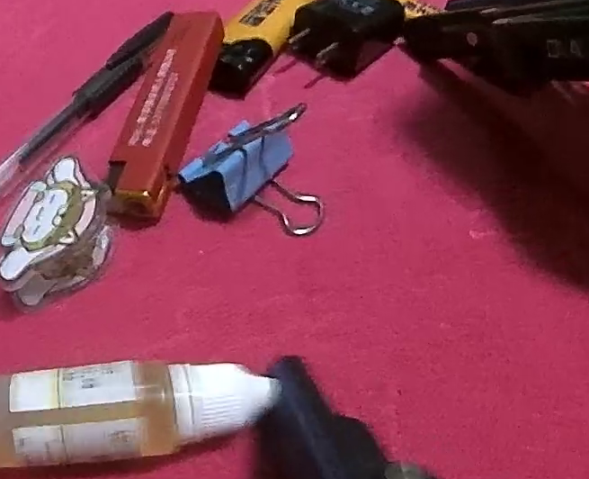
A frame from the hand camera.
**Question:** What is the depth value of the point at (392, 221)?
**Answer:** 168 mm

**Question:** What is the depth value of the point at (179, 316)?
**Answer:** 136 mm

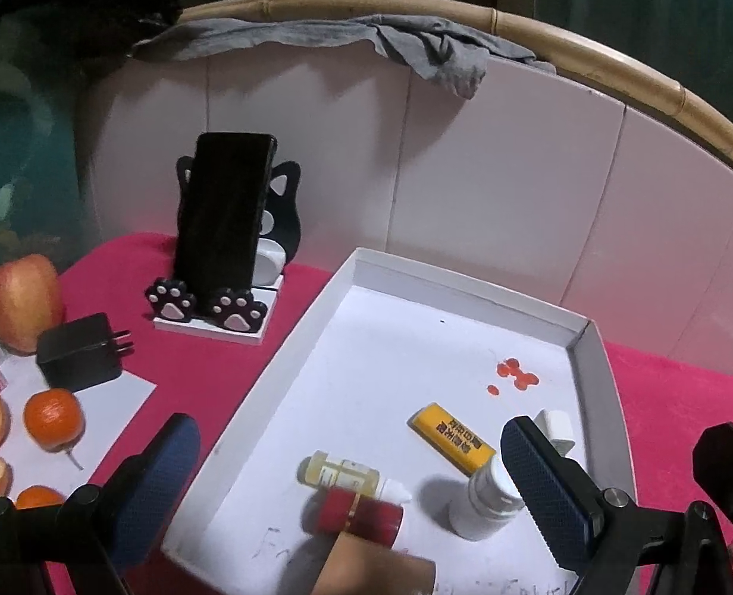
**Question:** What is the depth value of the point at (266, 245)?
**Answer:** 323 mm

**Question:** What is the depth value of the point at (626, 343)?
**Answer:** 356 mm

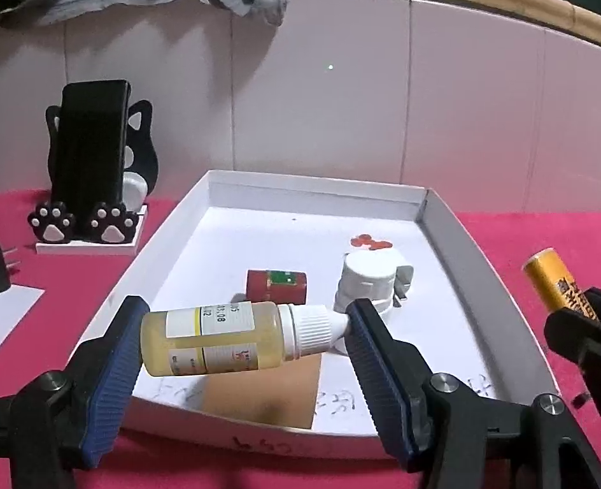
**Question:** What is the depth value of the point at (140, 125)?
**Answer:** 361 mm

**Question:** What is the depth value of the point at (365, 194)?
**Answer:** 424 mm

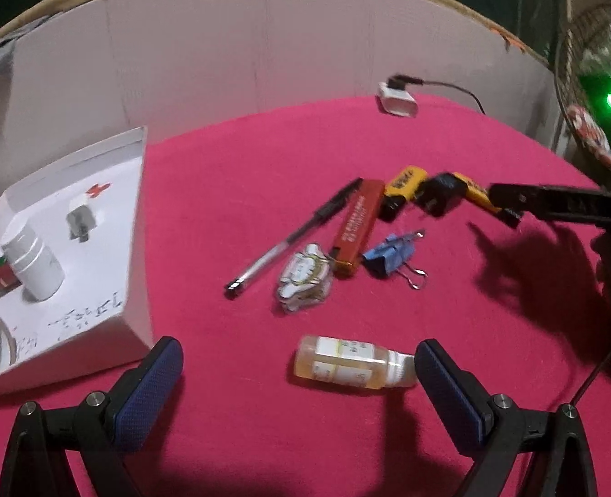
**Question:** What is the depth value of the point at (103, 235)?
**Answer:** 197 mm

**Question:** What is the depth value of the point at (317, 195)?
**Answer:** 230 mm

